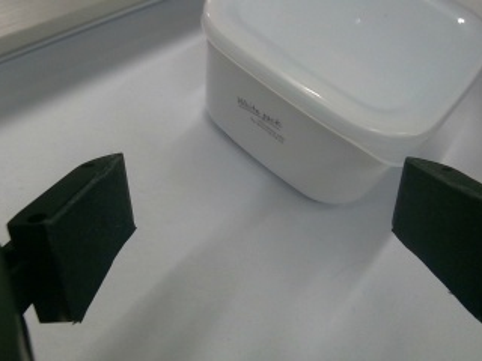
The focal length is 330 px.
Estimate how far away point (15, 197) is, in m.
0.150
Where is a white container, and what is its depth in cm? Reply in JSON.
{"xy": [366, 106], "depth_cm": 12.0}
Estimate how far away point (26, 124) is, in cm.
17.2
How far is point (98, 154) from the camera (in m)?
0.169
